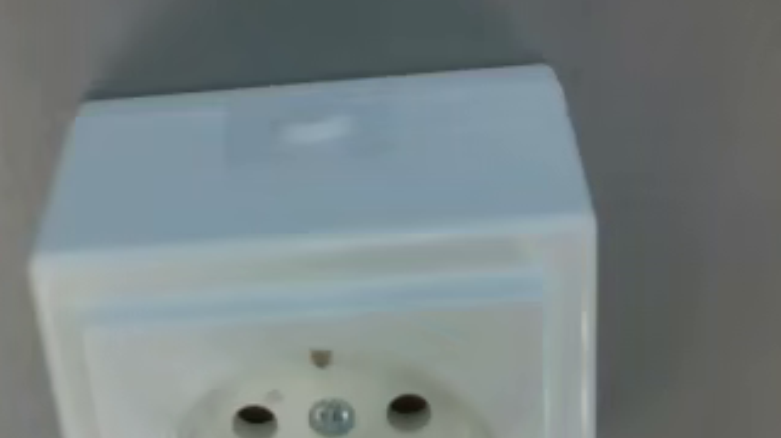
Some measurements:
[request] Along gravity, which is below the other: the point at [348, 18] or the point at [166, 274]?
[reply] The point at [348, 18].
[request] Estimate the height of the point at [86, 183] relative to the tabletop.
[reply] 2.7 centimeters.
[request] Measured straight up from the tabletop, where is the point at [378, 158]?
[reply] 2.7 centimeters.
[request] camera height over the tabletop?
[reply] 18.6 centimeters.
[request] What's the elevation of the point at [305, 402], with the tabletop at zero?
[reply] 3.3 centimeters.
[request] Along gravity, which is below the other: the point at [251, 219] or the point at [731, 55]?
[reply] The point at [731, 55].
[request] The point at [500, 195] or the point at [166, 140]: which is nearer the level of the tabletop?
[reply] The point at [166, 140].
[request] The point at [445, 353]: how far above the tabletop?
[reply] 4.9 centimeters.
